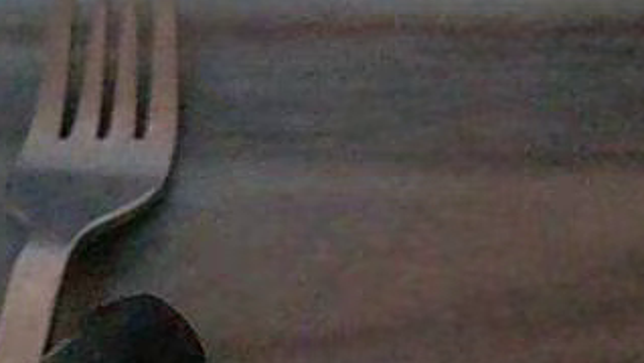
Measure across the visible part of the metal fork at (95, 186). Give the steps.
Real size ≈ 2.1 cm
Endpoints: (14, 167), (152, 200)
Size in the image = √((152 - 14)² + (200 - 167)²) = 142 px
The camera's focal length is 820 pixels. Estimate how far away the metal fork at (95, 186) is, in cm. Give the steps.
Depth = focal length × real size / size in the image = 820 × 2.1 / 142 = 12.1 cm
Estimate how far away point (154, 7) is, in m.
0.144
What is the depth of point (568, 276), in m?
0.115
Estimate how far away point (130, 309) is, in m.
0.093
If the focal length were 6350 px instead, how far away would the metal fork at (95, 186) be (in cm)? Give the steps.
Depth = focal length × real size / size in the image = 6350 × 2.1 / 142 = 93.9 cm
